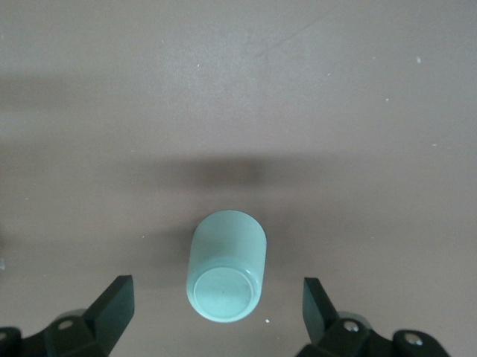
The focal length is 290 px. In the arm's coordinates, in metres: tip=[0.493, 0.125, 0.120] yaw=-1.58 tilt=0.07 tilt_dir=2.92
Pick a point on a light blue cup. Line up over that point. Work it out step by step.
Light blue cup: pixel (229, 241)
Going straight down, the gripper lands at: (226, 240)
Gap right in the picture ≈ 0.001 m
Gap up in the picture ≈ -0.002 m
Picture right, in the arm's axes = (cos(yaw), sin(yaw)) = (cos(-1.58), sin(-1.58)) = (-0.009, -1.000)
Picture up, in the arm's axes = (-sin(yaw), cos(yaw)) = (1.000, -0.009)
Move = gap right × picture right + gap up × picture up = 0.001 × (-0.009, -1.000) + (-0.002) × (1.000, -0.009) = (-0.002, -0.001) m
Goal = tip + move = (0.493, 0.125) + (-0.002, -0.001) = (0.491, 0.124) m
Length of the move = √((-0.002)² + (-0.001)²) = 0.002 m
Already lined up (within 0.02 m)? 0.002 < 0.02, so yes
